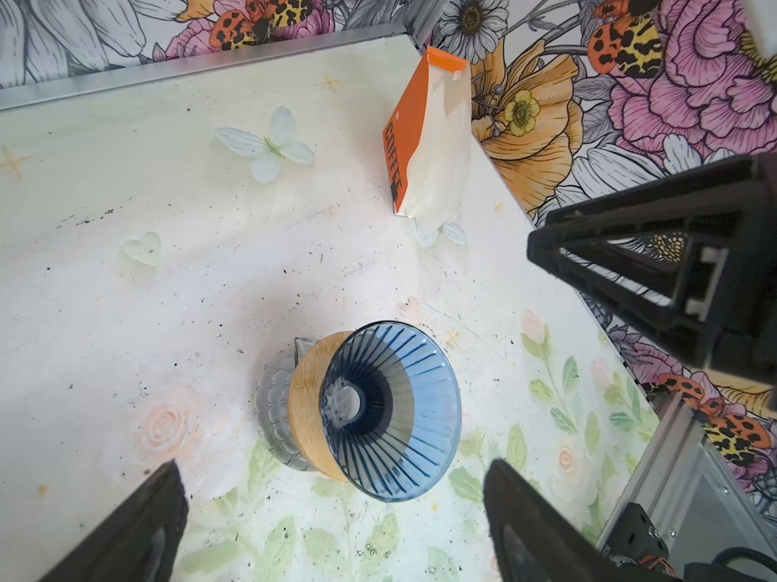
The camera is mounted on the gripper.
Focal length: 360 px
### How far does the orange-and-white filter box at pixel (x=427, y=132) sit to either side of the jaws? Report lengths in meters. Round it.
Right: 0.11m

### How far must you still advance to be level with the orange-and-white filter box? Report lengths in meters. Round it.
Approx. 0.36m

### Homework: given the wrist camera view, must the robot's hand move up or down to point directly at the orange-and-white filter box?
Up

